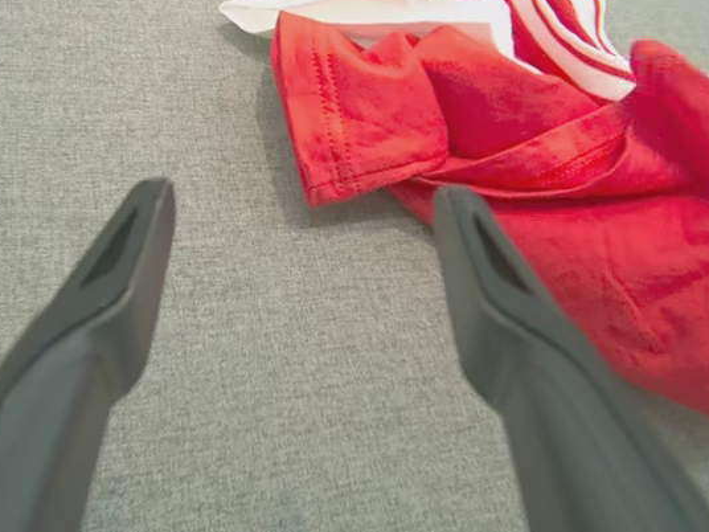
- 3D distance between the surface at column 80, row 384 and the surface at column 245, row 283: 12.9 cm
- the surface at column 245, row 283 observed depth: 20.0 cm
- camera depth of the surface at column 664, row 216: 21.3 cm
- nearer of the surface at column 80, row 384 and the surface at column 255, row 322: the surface at column 80, row 384
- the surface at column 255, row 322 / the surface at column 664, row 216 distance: 13.1 cm
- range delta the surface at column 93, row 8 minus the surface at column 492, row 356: 15.8 cm
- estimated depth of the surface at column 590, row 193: 21.8 cm
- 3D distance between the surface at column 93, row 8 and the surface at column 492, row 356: 23.1 cm
